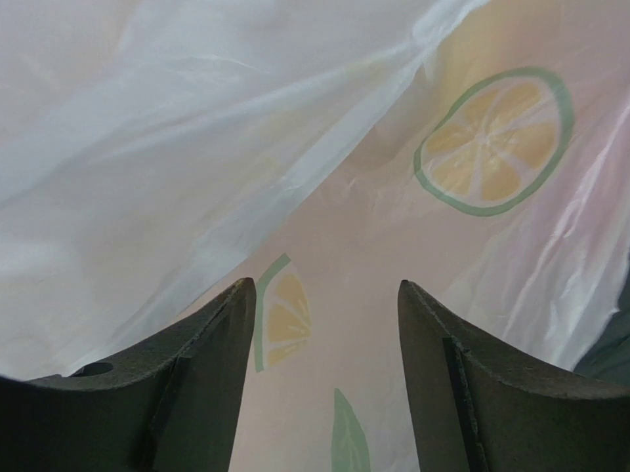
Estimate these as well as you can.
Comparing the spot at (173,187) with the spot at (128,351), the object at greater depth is the spot at (173,187).
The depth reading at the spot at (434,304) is 122mm.
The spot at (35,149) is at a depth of 238mm.
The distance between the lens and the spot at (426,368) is 109mm.
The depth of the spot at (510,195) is 173mm.
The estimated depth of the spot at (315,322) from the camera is 258mm.
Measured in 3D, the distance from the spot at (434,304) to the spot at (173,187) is 172mm.
